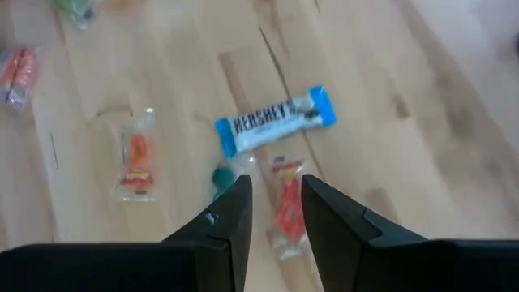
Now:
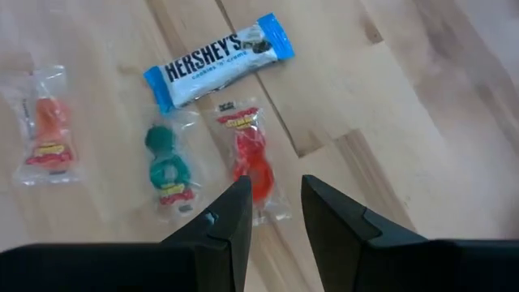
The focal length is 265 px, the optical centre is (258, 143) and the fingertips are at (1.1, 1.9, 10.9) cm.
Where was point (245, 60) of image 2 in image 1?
[297, 123]
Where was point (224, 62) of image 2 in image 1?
[280, 123]
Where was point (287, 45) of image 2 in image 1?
[331, 113]
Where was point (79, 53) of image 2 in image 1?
[167, 100]
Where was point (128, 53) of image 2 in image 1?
[203, 105]
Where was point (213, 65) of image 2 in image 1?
[271, 124]
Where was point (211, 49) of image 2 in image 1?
[271, 110]
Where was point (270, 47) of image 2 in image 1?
[317, 115]
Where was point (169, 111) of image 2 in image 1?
[233, 157]
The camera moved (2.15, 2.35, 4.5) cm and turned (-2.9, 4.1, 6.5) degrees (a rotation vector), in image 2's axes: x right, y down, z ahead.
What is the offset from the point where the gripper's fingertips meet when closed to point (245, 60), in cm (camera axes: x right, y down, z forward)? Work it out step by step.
Same point in image 1: (297, 123)
Lens distortion: small
Without the rotation = (297, 123) rotated by (2.9, -4.1, -6.5) degrees = (275, 106)
Parallax in y = 106 - 60 = 46 px
Pixels from centre = 106 - 143 = -37 px
Depth = (focal length * move down - pixels from centre * move ahead) / parallax = (265 * 2.35 - (-37) * 4.5) / 46 = (622.75 - (-166.5)) / 46 = 789.25 / 46 = 17.2 cm
Right of the camera = (x - centre x) * depth / focal length = (245 - 258) * 17.2 / 265 = -0.8 cm
Down from the camera = (y - centre y) * depth / focal length = (60 - 143) * 17.2 / 265 = -5.4 cm
Offset = (right, down, depth) - fingertips = (-0.8, -5.4, 17.2) - (1.1, 1.9, 10.9) = (-1.9, -7.3, 6.3) cm
Between the fingers? no
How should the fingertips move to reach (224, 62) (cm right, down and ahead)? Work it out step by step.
Same point in image 1: (280, 123)
Lens distortion: small
Without the rotation = (280, 123) rotated by (2.9, -4.1, -6.5) degrees = (258, 108)
Parallax in y = 108 - 62 = 46 px
Pixels from centre = 108 - 143 = -35 px
Depth = (focal length * move down - pixels from centre * move ahead) / parallax = (265 * 2.35 - (-35) * 4.5) / 46 = (622.75 - (-157.5)) / 46 = 780.25 / 46 = 17.0 cm
Right of the camera = (x - centre x) * depth / focal length = (224 - 258) * 17.0 / 265 = -2.2 cm
Down from the camera = (y - centre y) * depth / focal length = (62 - 143) * 17.0 / 265 = -5.2 cm
Offset = (right, down, depth) - fingertips = (-2.2, -5.2, 17.0) - (1.1, 1.9, 10.9) = (-3.3, -7.1, 6.1) cm
Between the fingers? no
